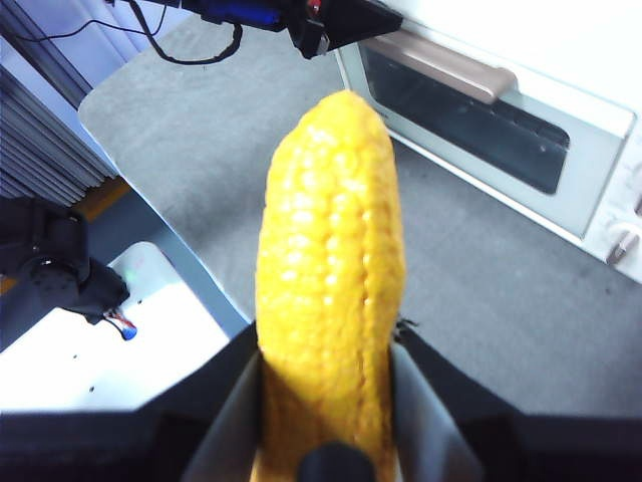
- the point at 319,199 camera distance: 9.8 cm.
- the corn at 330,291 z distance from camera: 9.6 cm.
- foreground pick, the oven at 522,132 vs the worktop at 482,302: The oven.
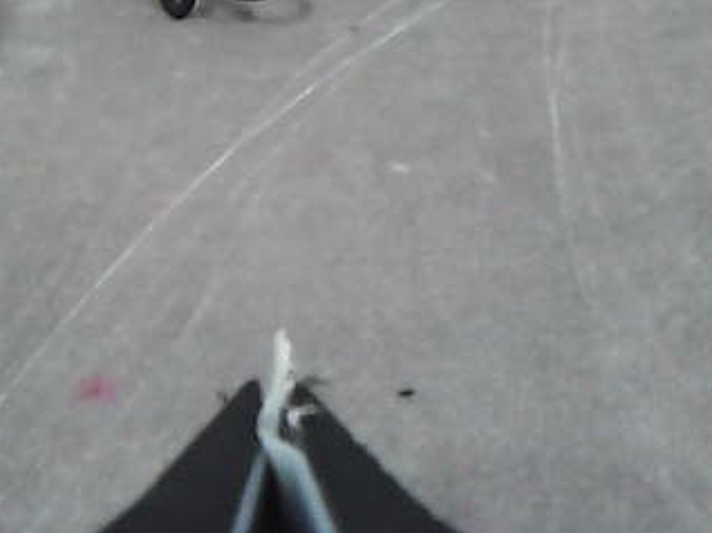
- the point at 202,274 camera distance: 32.8 cm.
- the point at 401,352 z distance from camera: 30.4 cm.
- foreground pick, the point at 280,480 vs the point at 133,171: The point at 280,480.
